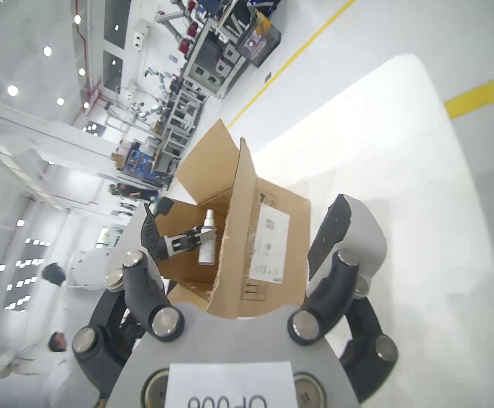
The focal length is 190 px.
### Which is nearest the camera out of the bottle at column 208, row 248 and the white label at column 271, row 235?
It's the white label.

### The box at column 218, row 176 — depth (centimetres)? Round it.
44 centimetres, roughly.

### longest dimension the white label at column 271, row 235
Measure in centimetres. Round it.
It's about 12 centimetres long.

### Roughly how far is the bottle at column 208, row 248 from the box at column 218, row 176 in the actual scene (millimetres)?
176 millimetres

